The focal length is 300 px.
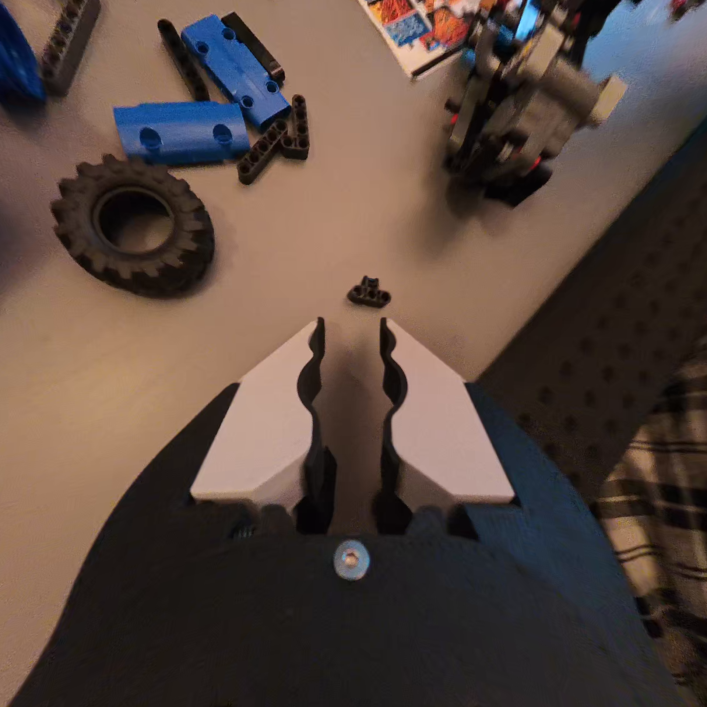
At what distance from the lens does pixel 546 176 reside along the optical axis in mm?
133

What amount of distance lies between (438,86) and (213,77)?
0.451 ft

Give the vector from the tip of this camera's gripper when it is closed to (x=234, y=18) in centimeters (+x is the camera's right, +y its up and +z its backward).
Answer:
(-6.2, 15.9, -0.3)

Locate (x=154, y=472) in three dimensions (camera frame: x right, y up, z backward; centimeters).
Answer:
(-4.5, -2.7, -6.7)

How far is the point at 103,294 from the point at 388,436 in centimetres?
14.7

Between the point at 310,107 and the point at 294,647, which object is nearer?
the point at 294,647

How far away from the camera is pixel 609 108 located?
117mm

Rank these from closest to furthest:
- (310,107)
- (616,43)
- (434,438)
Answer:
1. (434,438)
2. (310,107)
3. (616,43)

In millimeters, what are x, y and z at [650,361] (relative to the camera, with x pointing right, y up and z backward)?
(192, -5, -192)

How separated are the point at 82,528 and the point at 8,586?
3.1 cm

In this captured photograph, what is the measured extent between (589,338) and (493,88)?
155 millimetres

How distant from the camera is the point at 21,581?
122mm

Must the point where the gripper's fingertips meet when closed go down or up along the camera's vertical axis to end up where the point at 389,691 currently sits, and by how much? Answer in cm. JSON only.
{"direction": "down", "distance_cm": 5.8}

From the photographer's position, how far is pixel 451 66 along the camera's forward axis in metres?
0.197

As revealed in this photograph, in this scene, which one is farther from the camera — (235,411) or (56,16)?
(56,16)

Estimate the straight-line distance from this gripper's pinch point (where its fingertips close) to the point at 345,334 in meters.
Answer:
0.015

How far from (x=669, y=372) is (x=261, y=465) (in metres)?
0.263

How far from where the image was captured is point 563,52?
0.509ft

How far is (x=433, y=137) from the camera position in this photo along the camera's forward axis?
0.622 feet

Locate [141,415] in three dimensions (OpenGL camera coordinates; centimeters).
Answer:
(-9.8, -2.9, -13.7)

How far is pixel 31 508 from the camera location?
12.5 cm

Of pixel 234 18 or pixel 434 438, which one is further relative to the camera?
pixel 234 18

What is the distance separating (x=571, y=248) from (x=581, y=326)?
0.218ft

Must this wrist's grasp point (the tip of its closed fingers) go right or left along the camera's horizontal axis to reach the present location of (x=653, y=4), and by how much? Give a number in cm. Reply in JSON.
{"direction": "right", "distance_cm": 25.8}

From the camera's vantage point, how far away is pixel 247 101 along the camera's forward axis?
15.6 centimetres

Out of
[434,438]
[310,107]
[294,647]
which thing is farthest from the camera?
[310,107]

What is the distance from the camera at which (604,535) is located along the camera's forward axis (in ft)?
0.680
